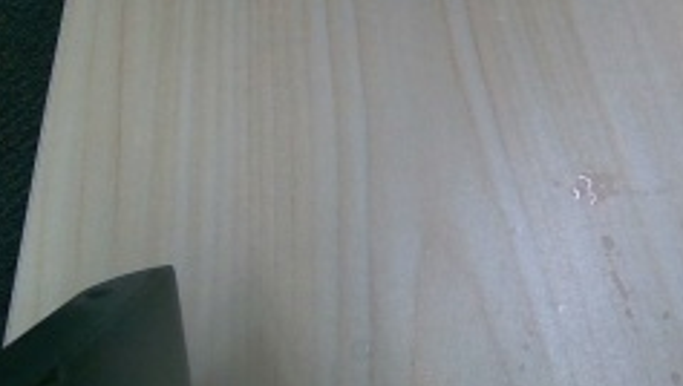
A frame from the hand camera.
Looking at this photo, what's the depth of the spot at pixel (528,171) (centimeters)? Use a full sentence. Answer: From where the picture was taken, the spot at pixel (528,171) is about 11.3 cm away.
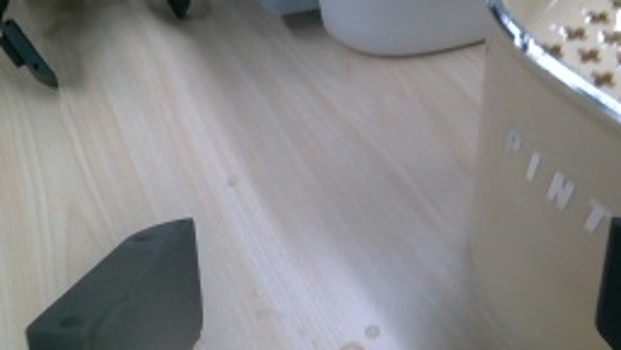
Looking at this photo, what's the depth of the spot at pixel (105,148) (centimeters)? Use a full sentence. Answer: From where the picture was taken, the spot at pixel (105,148) is about 30.4 cm away.
